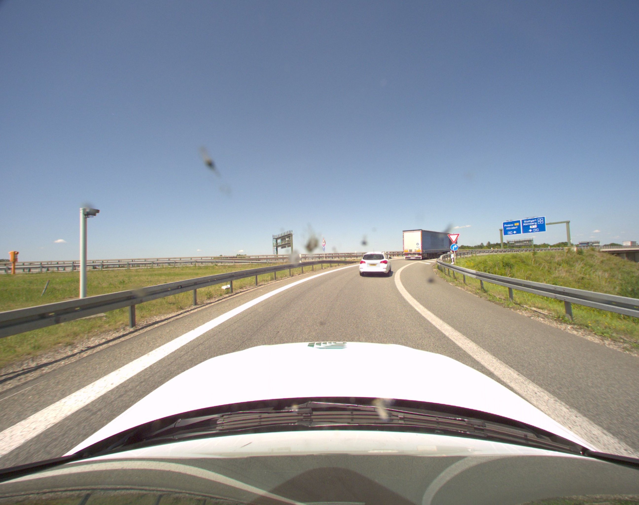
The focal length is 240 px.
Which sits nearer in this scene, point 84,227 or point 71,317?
point 71,317

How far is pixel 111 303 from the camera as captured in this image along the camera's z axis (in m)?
4.29

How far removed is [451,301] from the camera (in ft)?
23.5

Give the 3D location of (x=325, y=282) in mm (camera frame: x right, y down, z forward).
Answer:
(87, 1459, 11066)

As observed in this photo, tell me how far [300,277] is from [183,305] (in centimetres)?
701

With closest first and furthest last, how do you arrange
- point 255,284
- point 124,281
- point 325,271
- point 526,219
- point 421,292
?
point 421,292 → point 255,284 → point 124,281 → point 325,271 → point 526,219

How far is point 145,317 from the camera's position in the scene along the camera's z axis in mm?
5451

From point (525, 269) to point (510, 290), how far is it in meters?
31.6

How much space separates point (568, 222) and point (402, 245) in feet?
190

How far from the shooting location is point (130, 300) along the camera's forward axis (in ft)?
15.3

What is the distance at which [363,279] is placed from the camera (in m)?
12.9

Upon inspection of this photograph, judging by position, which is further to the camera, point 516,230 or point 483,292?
point 516,230

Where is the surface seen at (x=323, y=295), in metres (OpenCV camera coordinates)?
(-0.02, 1.49, 8.17)

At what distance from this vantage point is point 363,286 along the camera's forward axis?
1012cm

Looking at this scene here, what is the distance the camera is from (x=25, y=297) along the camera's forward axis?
811 centimetres

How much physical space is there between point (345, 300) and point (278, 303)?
200cm

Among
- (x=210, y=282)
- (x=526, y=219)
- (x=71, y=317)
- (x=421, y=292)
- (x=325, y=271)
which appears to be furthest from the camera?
(x=526, y=219)

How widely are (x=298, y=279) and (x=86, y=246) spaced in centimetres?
804

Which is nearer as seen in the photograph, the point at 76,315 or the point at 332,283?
the point at 76,315

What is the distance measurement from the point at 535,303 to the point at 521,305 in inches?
25.4

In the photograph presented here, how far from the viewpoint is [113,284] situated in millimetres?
11837

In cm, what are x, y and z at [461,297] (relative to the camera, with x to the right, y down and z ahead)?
(450, 149, 786)

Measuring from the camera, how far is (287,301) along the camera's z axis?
7.05 meters
